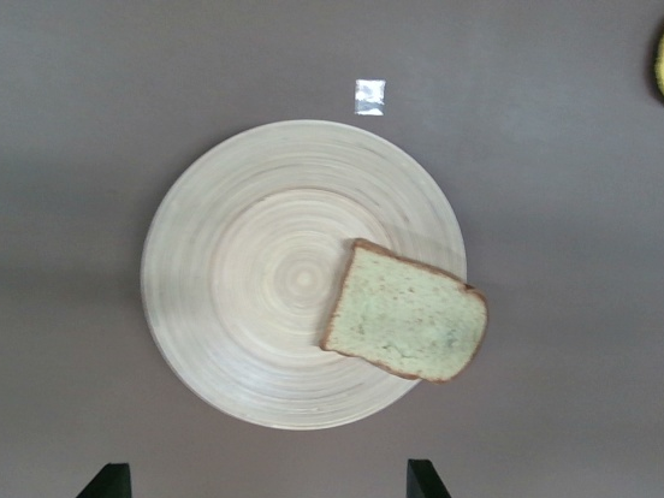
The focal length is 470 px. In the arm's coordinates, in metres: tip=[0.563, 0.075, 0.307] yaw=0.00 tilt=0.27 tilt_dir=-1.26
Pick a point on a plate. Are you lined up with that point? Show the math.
Plate: at (253, 231)
Where the gripper would land: (261, 251)
Offset right in the image ≈ -0.008 m
Offset up in the image ≈ 0.020 m
Image right, in the arm's axes = (cos(yaw), sin(yaw)) = (cos(0.00), sin(0.00)) = (1.000, 0.000)
Image up, in the arm's axes = (-sin(yaw), cos(yaw)) = (0.000, 1.000)
Move = offset right · image right + offset up · image up = -0.008 · (1.000, 0.000) + 0.020 · (0.000, 1.000) = (-0.008, 0.020) m
Target = tip + move = (0.563, 0.075) + (-0.008, 0.020) = (0.555, 0.095) m
Distance to move = √((-0.008)² + 0.020²) = 0.022 m
Lined up (within 0.02 m)? 0.022 ≥ 0.02, so no
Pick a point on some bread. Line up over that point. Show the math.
Bread: at (405, 315)
Where the gripper would land: (261, 251)
Offset right in the image ≈ 0.133 m
Offset up in the image ≈ -0.058 m
Image right, in the arm's axes = (cos(yaw), sin(yaw)) = (cos(0.00), sin(0.00)) = (1.000, 0.000)
Image up, in the arm's axes = (-sin(yaw), cos(yaw)) = (0.000, 1.000)
Move = offset right · image right + offset up · image up = 0.133 · (1.000, 0.000) + (-0.058) · (0.000, 1.000) = (0.133, -0.058) m
Target = tip + move = (0.563, 0.075) + (0.133, -0.058) = (0.696, 0.017) m
Distance to move = √(0.133² + (-0.058)²) = 0.145 m
Already lined up (within 0.02 m)? 0.145 ≥ 0.02, so no
